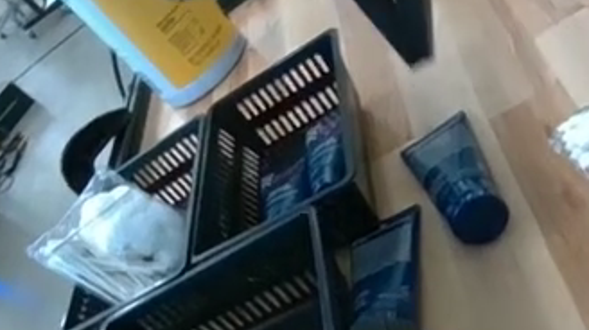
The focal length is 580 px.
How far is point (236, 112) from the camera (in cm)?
43.2
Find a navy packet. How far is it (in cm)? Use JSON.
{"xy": [381, 268], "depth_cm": 30.2}
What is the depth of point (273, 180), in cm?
40.7
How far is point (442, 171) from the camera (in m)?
0.307
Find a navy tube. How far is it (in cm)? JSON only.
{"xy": [453, 182], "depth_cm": 29.4}
